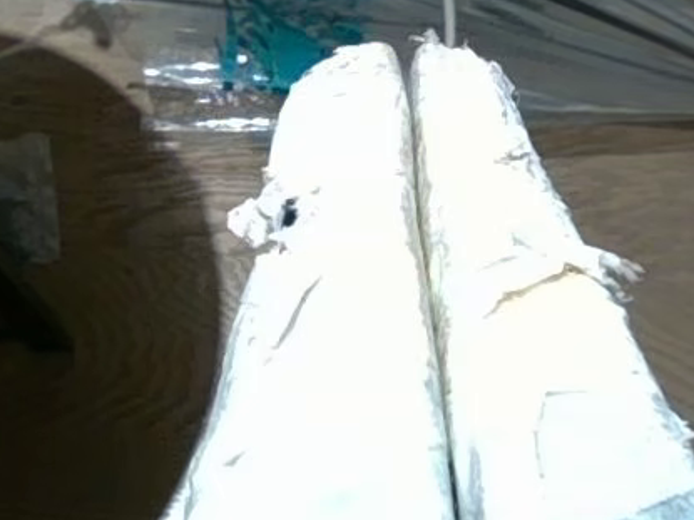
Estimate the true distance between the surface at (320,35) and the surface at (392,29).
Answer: 51 millimeters
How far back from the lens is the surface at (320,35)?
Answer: 733 millimeters
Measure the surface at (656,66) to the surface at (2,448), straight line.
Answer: 529 millimeters
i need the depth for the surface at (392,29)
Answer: 738 millimeters
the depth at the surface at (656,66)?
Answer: 774 millimeters
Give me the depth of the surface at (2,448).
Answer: 728 millimeters
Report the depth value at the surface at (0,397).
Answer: 738 millimeters
